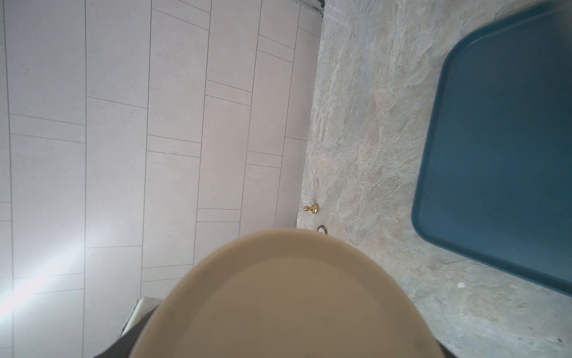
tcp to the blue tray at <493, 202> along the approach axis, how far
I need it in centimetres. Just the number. 15
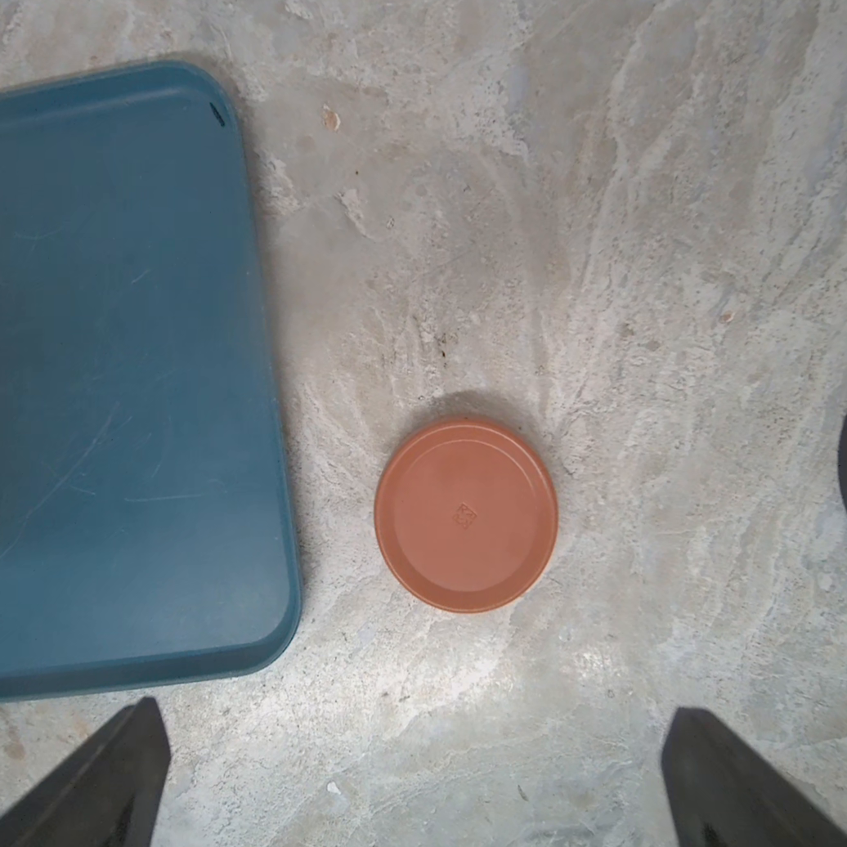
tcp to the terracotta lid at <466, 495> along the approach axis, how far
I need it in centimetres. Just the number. 14
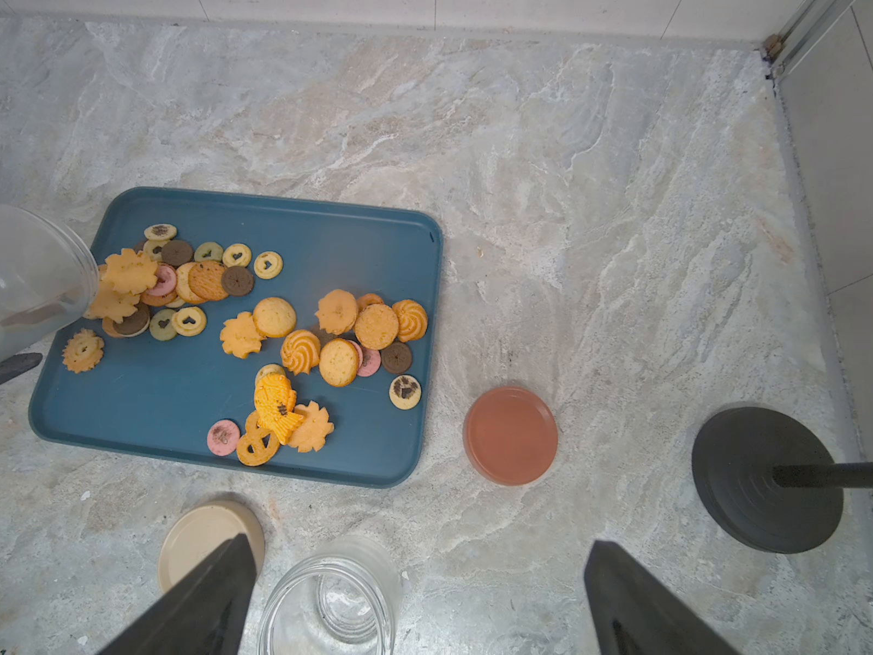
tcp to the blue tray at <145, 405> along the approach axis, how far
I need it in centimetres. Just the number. 23
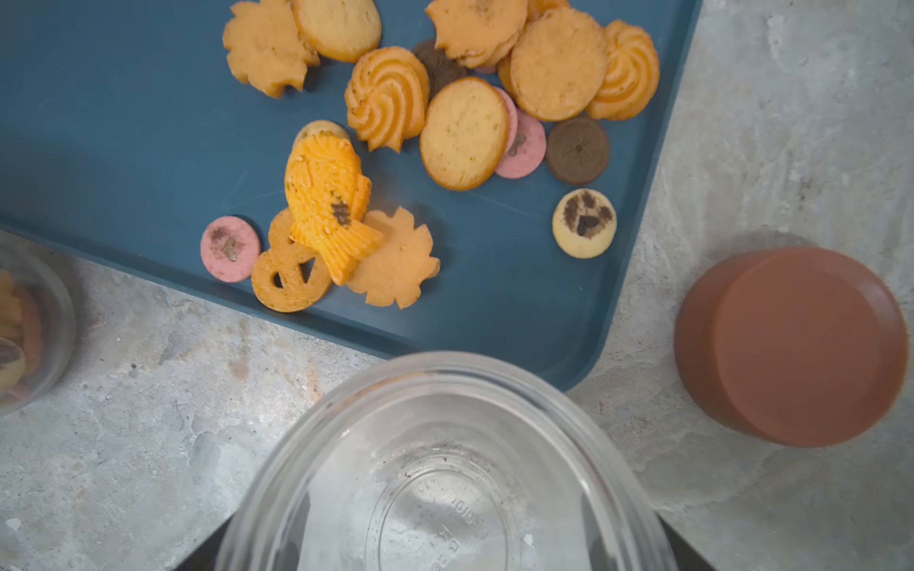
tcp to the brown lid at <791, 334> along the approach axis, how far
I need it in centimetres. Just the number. 6
